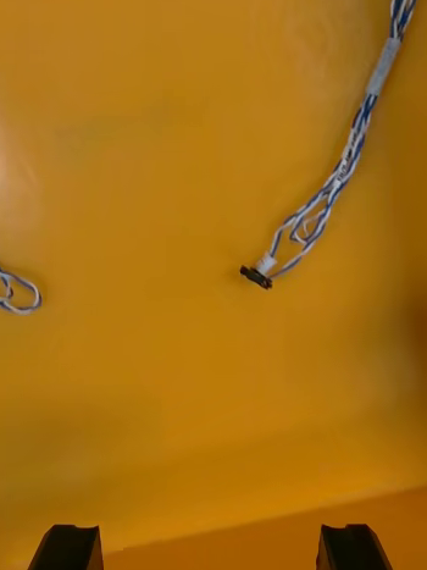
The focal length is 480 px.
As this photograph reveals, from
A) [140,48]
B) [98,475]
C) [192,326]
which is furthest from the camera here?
[98,475]

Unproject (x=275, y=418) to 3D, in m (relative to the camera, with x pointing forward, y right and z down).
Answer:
(0.227, 0.029, 0.063)

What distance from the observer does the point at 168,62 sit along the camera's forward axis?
0.18m

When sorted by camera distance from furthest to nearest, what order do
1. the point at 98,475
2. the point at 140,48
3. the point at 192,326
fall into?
the point at 98,475 > the point at 192,326 > the point at 140,48

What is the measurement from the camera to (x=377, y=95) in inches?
7.34

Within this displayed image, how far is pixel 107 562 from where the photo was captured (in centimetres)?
24.4

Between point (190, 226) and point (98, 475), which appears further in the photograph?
point (98, 475)

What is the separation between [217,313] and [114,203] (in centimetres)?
6.4

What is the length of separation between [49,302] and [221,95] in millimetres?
111

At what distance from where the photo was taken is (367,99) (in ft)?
0.61

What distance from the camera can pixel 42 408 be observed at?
0.22 m

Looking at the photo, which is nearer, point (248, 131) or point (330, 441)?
point (248, 131)

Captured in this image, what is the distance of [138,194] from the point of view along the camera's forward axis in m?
0.20

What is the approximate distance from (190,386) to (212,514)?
75 mm

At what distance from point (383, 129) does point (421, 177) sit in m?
0.03

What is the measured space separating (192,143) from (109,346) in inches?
3.71

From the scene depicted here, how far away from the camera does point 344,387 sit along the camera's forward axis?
22.2cm

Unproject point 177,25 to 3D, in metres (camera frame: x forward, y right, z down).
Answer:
(0.182, -0.013, -0.096)

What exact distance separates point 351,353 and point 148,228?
0.11 m

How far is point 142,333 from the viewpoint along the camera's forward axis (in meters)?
0.21

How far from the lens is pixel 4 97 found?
187 millimetres

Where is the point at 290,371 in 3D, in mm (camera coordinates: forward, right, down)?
(220, 35, 40)

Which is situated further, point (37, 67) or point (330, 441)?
point (330, 441)
